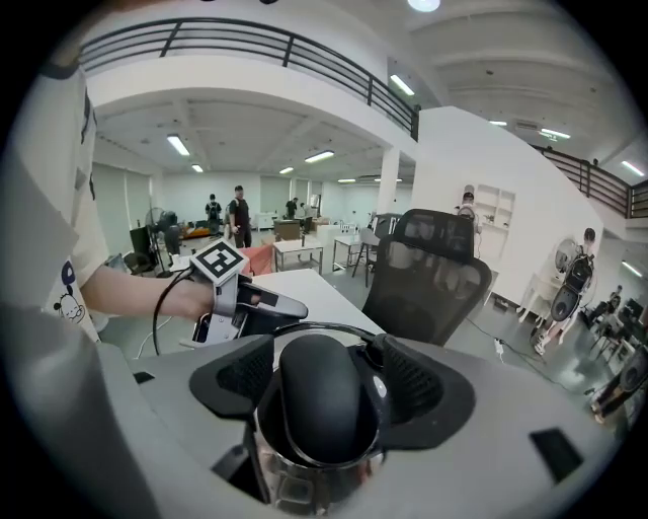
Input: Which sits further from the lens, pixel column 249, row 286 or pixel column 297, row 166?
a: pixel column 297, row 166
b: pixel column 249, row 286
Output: a
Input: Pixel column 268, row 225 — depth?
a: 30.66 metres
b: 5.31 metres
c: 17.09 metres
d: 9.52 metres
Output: b
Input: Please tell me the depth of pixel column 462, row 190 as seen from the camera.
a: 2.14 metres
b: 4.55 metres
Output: a
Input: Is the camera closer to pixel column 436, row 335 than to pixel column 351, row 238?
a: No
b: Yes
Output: b
